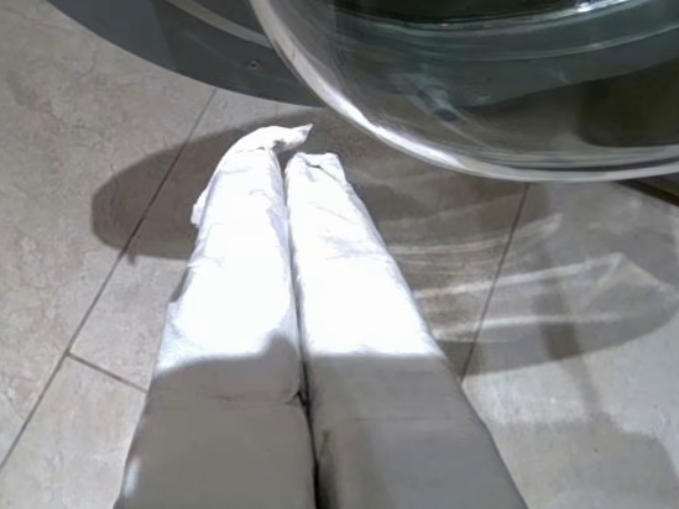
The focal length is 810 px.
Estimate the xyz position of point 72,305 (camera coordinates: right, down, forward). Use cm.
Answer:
(-25.3, 5.0, 74.2)

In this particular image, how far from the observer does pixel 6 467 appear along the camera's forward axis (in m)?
0.676

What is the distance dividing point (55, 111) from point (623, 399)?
2.048ft

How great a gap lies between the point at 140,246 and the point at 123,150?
0.115 m

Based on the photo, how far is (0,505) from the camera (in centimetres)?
66.2

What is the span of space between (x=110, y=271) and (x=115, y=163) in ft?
0.401

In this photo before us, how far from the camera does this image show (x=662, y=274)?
826 mm

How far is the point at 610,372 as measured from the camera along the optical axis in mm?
779

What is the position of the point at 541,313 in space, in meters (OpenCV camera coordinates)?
(0.185, 0.054, 0.797)

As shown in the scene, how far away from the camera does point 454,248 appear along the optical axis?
0.815m

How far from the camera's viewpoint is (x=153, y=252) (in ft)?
2.540

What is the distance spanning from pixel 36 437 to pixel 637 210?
618mm

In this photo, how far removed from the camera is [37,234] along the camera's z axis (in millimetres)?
768

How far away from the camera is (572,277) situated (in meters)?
0.815

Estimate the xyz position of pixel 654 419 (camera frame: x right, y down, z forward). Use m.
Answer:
(0.272, 0.144, 0.764)

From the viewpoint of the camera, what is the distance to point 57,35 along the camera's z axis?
0.874m

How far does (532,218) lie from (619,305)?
0.114 m
